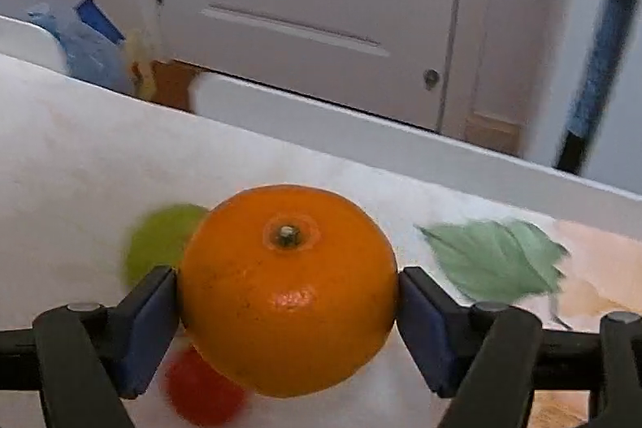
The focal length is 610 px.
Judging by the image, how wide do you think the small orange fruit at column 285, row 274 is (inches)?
Around 1.8 in.

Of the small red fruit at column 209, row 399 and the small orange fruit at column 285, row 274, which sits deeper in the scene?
The small red fruit.

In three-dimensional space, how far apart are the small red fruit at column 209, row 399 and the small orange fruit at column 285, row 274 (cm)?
Around 10.9 cm.

